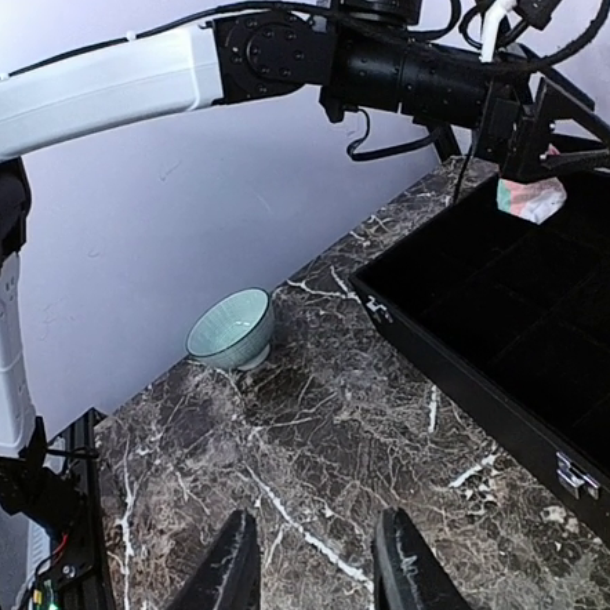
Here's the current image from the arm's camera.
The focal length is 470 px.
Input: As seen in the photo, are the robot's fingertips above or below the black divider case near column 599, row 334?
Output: Below
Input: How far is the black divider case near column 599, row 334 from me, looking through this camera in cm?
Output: Approx. 27.8 cm
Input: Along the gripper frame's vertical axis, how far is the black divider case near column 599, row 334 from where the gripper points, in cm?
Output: Down 5.9 cm
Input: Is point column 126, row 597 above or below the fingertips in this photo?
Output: Below
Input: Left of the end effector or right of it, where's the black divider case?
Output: Right
